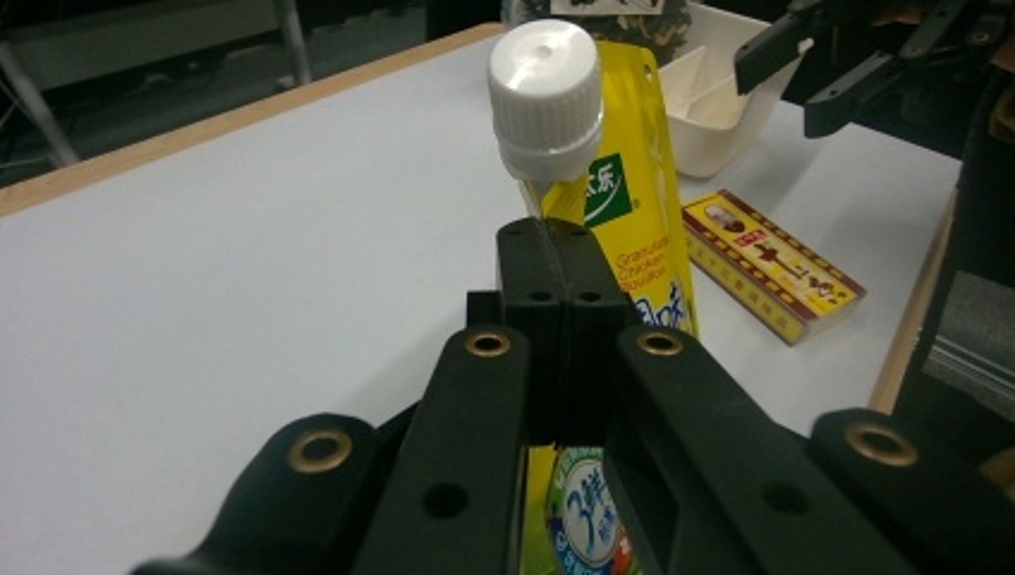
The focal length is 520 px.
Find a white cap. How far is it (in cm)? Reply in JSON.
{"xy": [544, 58], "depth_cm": 10.7}
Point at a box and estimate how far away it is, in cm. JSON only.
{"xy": [793, 291], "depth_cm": 31.4}
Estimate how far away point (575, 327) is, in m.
0.086
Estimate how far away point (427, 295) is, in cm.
32.6
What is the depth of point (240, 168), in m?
0.413
